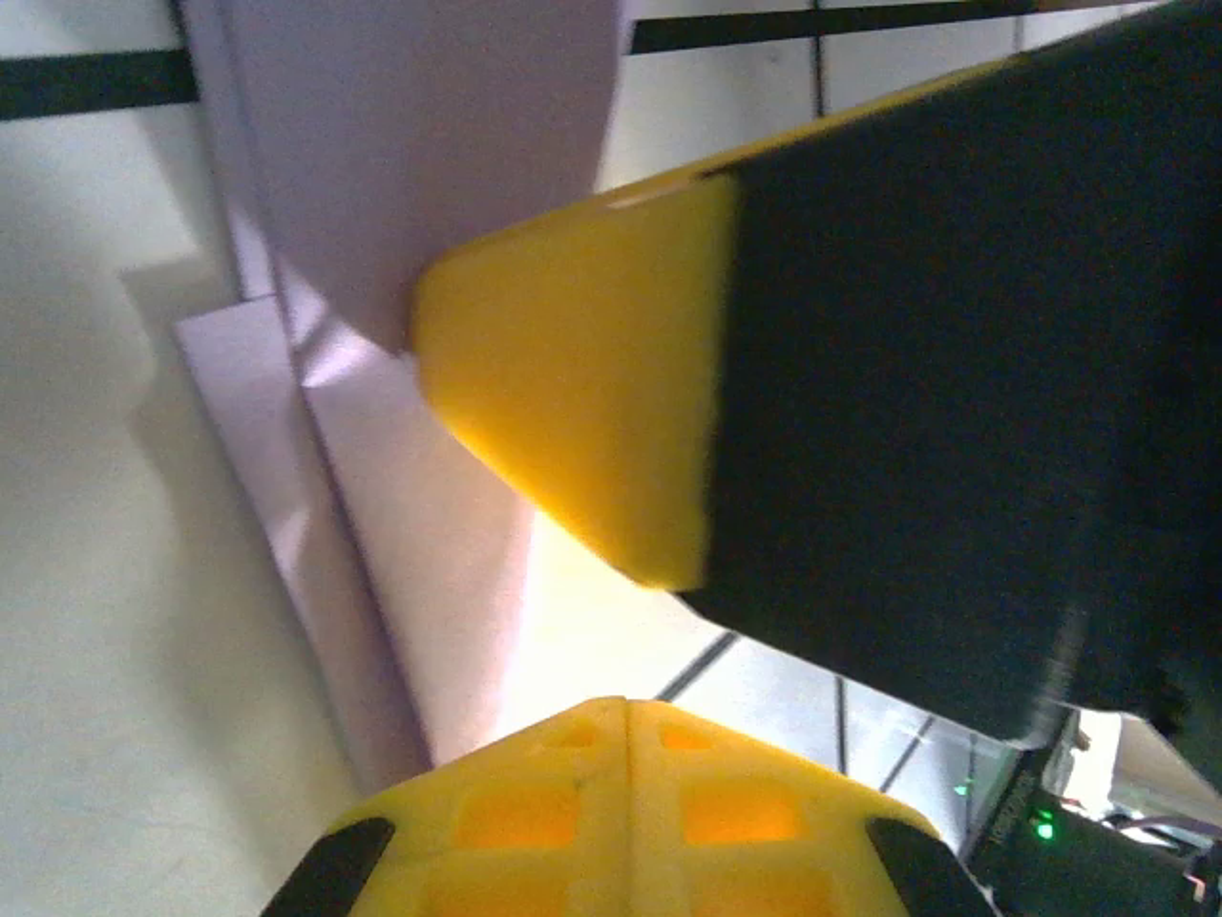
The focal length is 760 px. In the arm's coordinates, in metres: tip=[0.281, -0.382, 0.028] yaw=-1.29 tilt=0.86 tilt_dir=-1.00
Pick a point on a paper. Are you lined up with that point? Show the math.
Paper: pixel (411, 554)
Spot straight below the gripper: (526, 688)
Error right in the image: about -0.017 m
Error up in the image: about 0.025 m
Image right, in the arm's axes = (cos(yaw), sin(yaw)) = (cos(-1.29), sin(-1.29)) = (0.277, -0.961)
Image up, in the arm's axes = (-sin(yaw), cos(yaw)) = (0.961, 0.277)
Move = error right * image right + error up * image up = -0.017 * (0.277, -0.961) + 0.025 * (0.961, 0.277) = (0.019, 0.023) m
New position = tip + move = (0.281, -0.382) + (0.019, 0.023) = (0.300, -0.359) m
Length of the move = sqrt(0.019^2 + 0.023^2) = 0.030 m
Lined up (within 0.02 m)? 0.030 >= 0.02, so no
